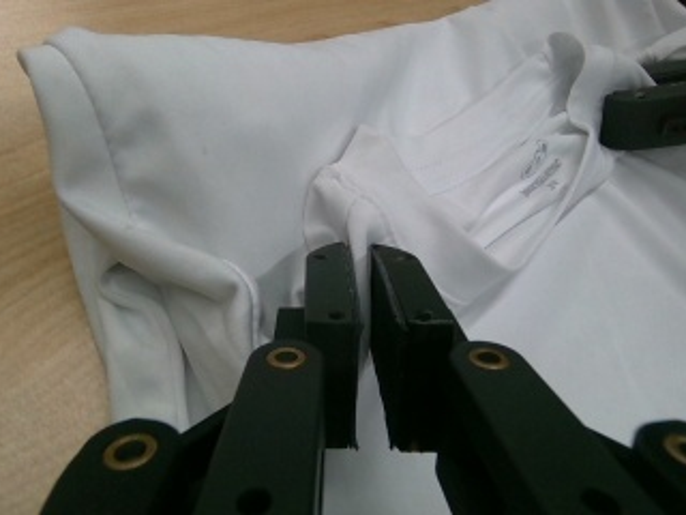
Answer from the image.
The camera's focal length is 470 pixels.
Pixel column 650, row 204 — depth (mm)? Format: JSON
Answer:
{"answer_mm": 191}
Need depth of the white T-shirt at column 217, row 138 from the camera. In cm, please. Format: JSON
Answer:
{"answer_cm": 9.2}
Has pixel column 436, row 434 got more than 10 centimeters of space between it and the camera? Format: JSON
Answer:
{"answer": false}
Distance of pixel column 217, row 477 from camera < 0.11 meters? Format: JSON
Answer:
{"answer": true}
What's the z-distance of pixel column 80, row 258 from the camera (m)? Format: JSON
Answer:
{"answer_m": 0.082}
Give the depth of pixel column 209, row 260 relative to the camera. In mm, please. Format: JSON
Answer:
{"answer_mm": 84}
